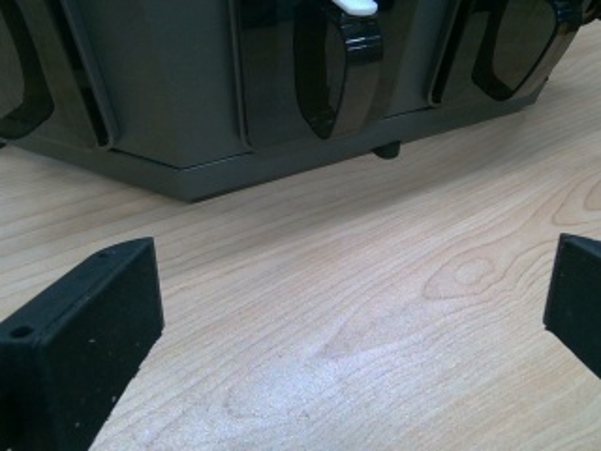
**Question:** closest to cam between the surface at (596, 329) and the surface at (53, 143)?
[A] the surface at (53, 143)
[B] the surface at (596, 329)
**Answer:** B

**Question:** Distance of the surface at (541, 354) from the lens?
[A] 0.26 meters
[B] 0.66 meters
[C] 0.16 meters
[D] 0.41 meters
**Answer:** C

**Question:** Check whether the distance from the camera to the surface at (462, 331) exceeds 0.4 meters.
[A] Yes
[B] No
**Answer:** B

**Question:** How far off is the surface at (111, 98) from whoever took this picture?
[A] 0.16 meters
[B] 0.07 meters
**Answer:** A

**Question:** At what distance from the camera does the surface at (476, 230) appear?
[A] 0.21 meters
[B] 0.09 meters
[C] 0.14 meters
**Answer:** A

